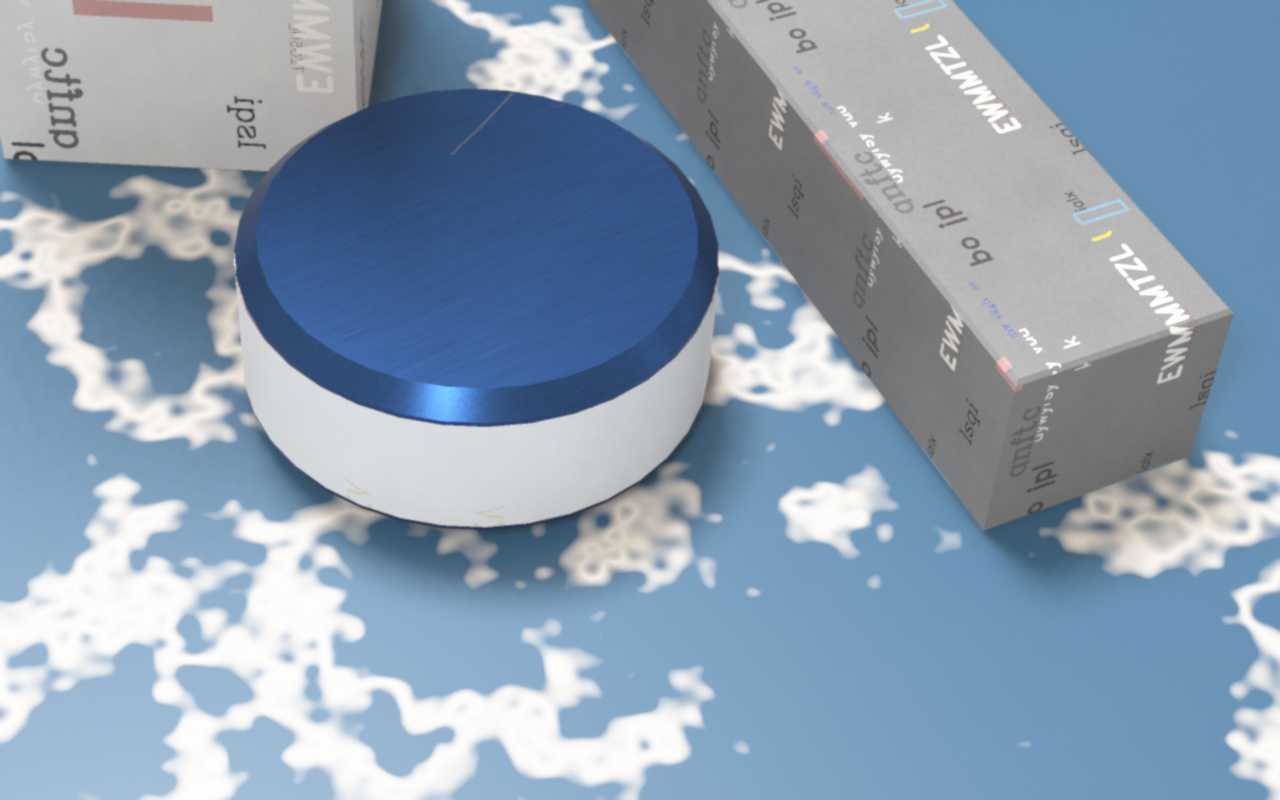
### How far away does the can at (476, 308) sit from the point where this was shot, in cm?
about 43.6 cm

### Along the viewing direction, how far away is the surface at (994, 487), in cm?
about 44.5 cm

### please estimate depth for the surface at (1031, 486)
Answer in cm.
about 45.1 cm

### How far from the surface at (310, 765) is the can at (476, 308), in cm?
about 8.2 cm

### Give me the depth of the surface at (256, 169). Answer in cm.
about 50.8 cm

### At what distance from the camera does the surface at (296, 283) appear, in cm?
about 43.8 cm

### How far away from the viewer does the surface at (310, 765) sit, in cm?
about 41.2 cm

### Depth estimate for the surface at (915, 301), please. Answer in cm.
about 45.2 cm

